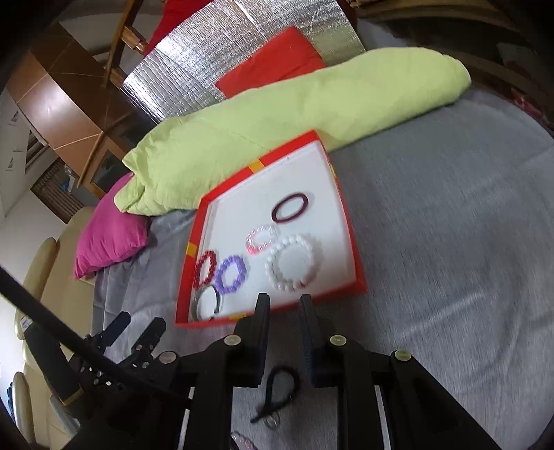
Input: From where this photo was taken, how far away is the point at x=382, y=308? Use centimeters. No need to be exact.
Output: 16 centimeters.
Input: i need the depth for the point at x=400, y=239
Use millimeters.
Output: 184 millimeters.
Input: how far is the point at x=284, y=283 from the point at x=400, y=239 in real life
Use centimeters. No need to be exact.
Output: 13 centimeters.
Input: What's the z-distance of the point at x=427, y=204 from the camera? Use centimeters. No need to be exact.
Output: 19 centimeters.
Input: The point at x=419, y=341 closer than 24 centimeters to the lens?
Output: Yes.
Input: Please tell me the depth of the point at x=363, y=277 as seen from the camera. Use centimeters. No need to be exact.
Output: 18 centimeters.
